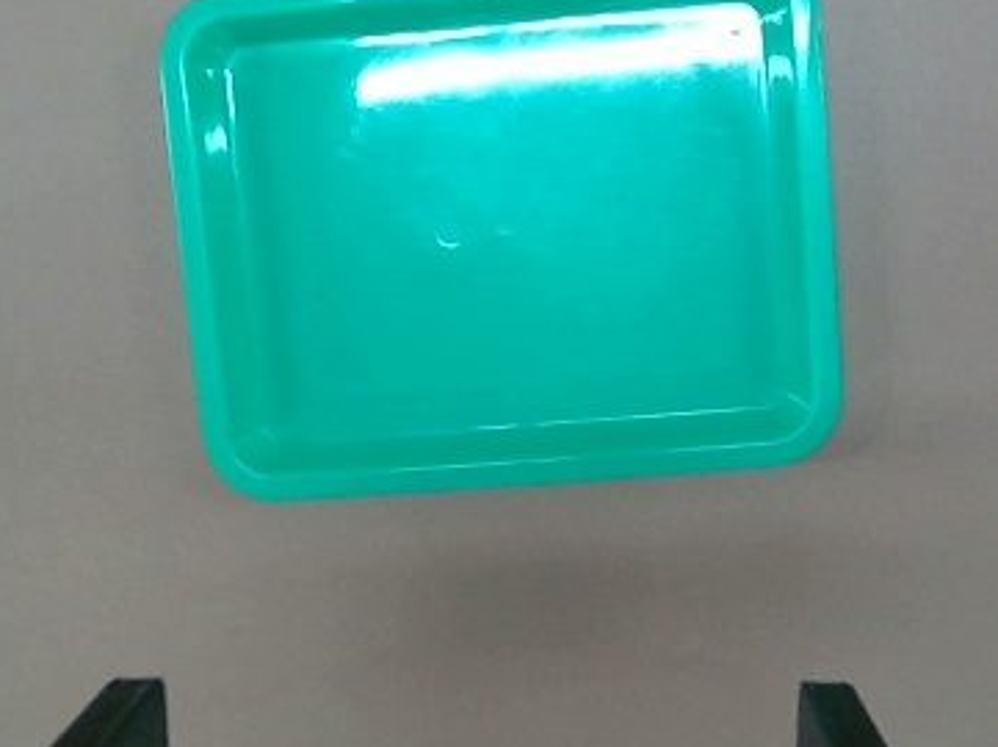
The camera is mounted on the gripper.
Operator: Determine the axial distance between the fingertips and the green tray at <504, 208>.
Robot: 16.1 in
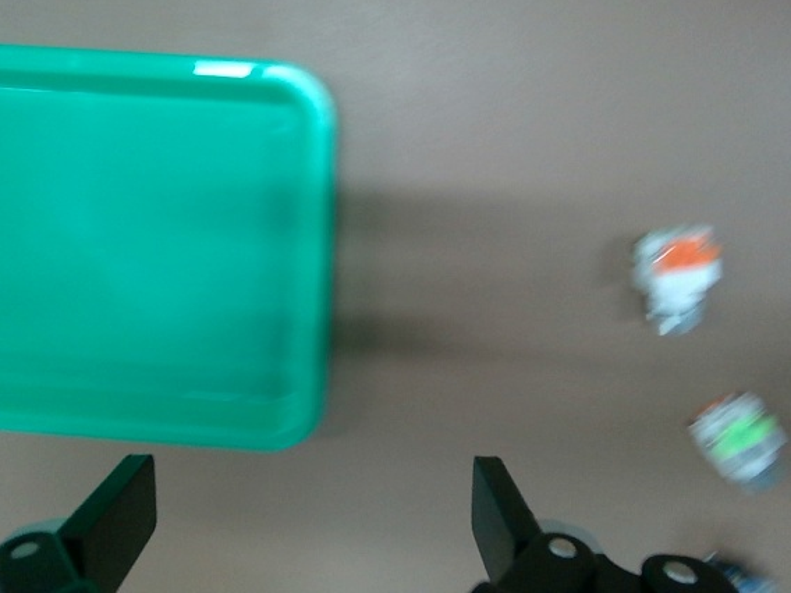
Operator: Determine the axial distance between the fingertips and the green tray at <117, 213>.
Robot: 8.5 in
